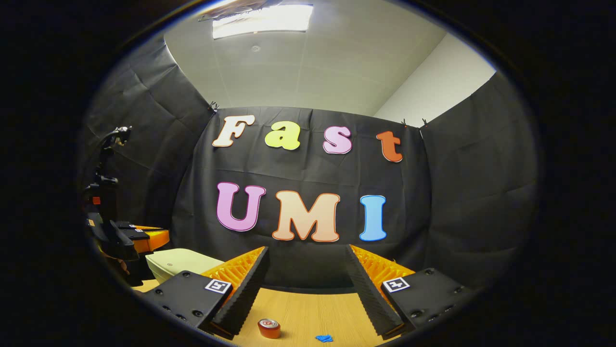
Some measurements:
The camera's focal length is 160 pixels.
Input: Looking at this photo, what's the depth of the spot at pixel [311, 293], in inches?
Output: Its depth is about 28.0 in.
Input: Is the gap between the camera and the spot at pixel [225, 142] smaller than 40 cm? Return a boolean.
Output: False
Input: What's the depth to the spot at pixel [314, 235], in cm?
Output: I'd say 78.3 cm.
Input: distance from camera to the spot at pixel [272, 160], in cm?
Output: Roughly 90.9 cm from the viewpoint.
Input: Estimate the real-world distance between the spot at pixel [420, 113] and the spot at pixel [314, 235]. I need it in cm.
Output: roughly 201.5 cm
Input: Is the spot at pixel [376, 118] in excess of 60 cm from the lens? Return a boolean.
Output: True
